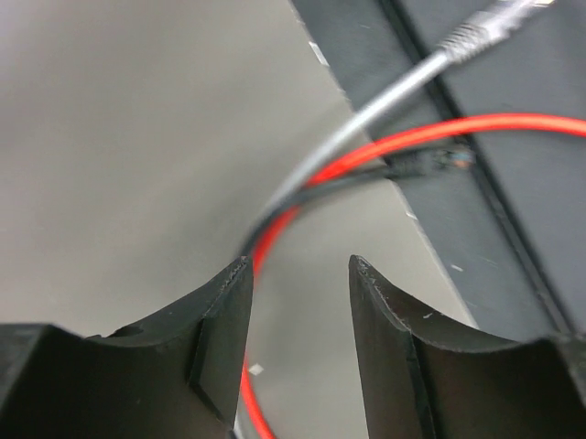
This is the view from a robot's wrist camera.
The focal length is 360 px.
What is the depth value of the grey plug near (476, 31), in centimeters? About 15.1cm.
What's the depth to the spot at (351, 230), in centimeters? About 18.3cm.
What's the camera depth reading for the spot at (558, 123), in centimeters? About 15.2cm.
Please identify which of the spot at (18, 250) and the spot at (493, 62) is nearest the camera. The spot at (493, 62).
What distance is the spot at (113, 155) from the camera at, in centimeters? About 19.2cm.
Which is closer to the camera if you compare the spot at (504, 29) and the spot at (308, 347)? The spot at (504, 29).
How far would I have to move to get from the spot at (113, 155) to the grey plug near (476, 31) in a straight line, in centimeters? About 18.6cm.
